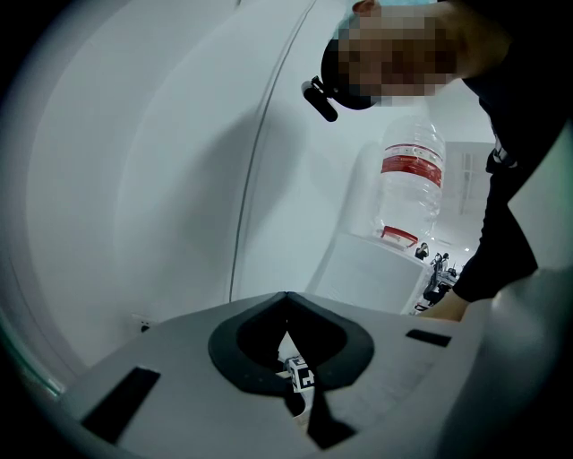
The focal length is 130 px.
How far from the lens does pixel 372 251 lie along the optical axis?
1.090 ft

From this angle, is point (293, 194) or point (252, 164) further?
point (293, 194)

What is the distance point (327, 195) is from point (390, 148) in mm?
274

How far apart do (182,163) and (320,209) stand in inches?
14.35

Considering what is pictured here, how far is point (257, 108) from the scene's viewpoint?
0.24 metres

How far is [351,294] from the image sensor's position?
35.7cm

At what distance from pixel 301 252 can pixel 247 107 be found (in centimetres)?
40.7

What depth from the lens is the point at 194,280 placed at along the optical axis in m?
0.29

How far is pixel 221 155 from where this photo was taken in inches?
9.73

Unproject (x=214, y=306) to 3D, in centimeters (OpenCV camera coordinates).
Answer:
(-20.5, 22.0, 32.5)

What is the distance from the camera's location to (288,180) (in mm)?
329

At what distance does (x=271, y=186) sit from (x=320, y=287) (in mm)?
384

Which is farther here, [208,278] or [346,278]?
[346,278]

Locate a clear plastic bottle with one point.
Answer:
(411, 178)

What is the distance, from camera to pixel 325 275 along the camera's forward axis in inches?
18.03

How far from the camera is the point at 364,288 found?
0.33 m

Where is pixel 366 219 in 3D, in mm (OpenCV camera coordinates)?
(313, -37, 485)

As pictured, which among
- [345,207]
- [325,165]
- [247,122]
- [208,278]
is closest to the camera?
[247,122]
